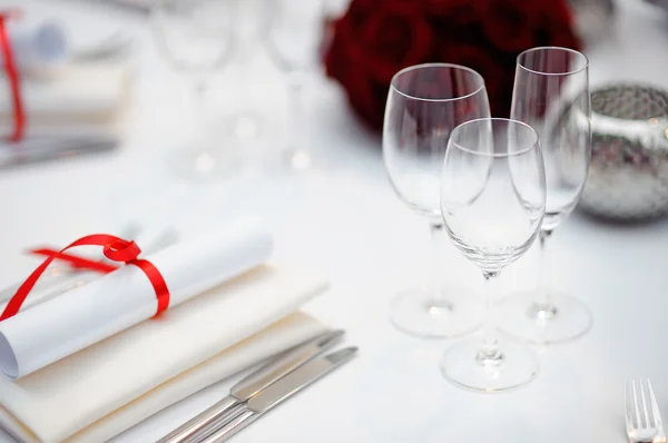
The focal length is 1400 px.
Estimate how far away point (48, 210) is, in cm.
119.4
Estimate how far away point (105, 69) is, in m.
1.355
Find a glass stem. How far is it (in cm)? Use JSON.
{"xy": [490, 326], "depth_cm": 98.4}
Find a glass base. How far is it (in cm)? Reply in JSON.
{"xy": [489, 366], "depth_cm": 98.5}
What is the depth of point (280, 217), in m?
1.176
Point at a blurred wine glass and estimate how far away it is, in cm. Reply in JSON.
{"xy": [421, 177], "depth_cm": 100.1}
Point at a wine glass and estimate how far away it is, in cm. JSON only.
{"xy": [565, 179], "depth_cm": 98.4}
